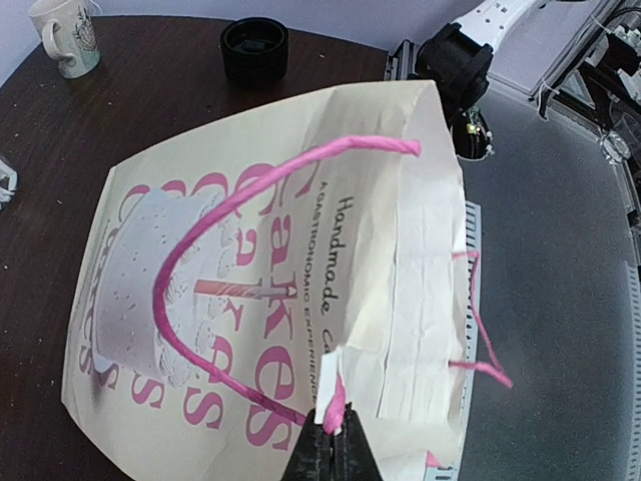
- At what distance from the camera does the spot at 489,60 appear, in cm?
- Depth: 31.0 cm.
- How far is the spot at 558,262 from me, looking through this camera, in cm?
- Around 40.2 cm.
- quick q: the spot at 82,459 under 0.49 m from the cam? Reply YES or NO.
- YES
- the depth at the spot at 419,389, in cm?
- That's 18.5 cm.
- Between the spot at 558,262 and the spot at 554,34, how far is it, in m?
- The distance is about 0.406 m.
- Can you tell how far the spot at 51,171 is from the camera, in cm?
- About 33.1 cm.
